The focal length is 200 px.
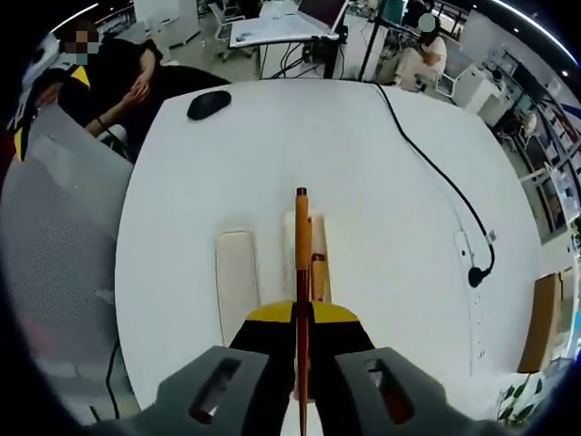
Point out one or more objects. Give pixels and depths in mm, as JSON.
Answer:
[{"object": "table", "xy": [427, 173], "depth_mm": 309}]

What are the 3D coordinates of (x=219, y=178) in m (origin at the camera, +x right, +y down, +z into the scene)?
(-0.108, -0.060, 0.284)

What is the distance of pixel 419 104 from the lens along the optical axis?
41.6 centimetres

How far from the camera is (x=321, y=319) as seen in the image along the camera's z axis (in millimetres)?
83

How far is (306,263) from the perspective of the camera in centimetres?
13.2

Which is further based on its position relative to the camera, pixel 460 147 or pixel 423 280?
pixel 460 147

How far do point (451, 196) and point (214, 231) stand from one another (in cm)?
41.8

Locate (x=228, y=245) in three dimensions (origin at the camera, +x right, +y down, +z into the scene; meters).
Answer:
(-0.078, 0.035, 0.244)

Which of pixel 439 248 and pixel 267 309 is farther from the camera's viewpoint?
pixel 439 248

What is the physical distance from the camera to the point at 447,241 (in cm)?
25.5

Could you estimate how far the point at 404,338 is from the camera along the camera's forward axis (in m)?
0.199

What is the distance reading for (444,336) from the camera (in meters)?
0.194

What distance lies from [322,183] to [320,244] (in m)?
0.096

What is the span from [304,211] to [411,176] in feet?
0.874

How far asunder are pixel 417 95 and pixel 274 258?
0.636 metres

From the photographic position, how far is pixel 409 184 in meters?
0.295

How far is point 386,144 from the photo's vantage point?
1.081ft

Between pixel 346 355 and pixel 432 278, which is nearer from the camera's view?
pixel 346 355
